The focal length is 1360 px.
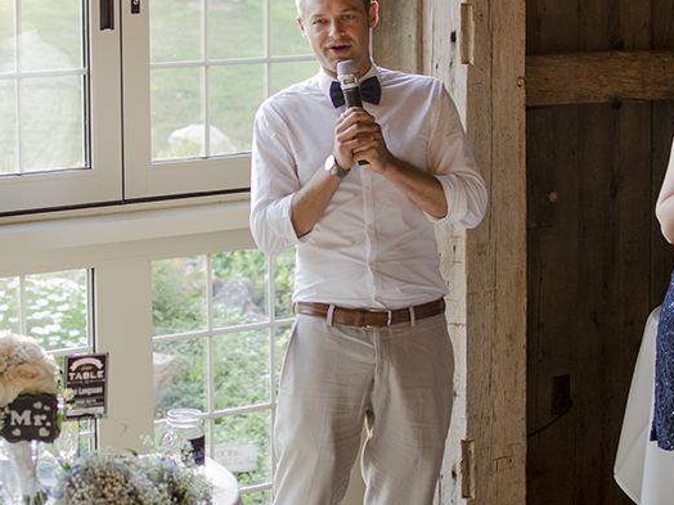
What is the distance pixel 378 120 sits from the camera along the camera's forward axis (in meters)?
3.42

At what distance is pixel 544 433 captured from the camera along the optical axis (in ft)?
15.4

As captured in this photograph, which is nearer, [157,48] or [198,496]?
[198,496]

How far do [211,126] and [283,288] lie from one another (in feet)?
1.89

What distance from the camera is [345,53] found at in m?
3.32

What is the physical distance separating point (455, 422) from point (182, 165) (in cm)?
114

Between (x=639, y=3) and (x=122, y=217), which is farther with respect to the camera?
(x=639, y=3)

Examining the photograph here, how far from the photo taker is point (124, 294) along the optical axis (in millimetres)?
3897

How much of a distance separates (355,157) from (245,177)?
3.28 ft

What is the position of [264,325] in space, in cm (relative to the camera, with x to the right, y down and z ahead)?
(-23, 23, 424)

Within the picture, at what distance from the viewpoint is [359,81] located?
3.37 metres

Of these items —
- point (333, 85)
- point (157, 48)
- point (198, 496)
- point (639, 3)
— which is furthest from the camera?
point (639, 3)

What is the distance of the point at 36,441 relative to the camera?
2382 mm

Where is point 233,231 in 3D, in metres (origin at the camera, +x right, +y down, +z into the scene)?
(-0.31, -0.06, 4.10)

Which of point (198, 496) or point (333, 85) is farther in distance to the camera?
point (333, 85)

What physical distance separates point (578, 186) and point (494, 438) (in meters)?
0.92

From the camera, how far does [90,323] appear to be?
3877mm

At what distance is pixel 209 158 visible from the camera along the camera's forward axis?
406cm

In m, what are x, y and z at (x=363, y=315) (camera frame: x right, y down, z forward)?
(0.06, 0.15, 3.37)

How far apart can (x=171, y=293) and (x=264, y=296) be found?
345mm

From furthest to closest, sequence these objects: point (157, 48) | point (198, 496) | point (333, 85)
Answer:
point (157, 48) → point (333, 85) → point (198, 496)

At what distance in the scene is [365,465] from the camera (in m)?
3.55

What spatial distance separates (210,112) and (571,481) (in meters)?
1.83
